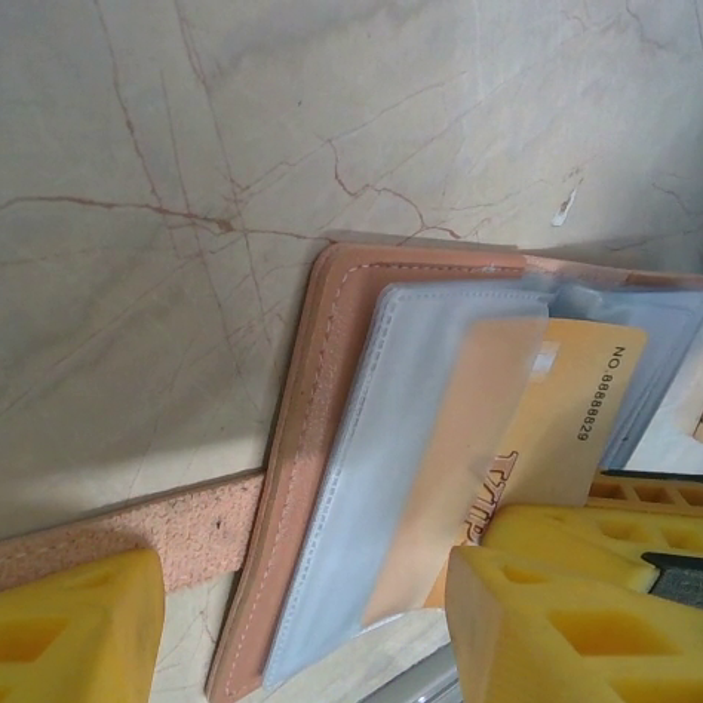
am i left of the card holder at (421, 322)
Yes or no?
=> yes
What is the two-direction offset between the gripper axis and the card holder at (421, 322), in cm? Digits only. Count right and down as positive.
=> (2.1, -3.4)
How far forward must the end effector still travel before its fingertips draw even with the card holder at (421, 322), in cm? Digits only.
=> 2.5
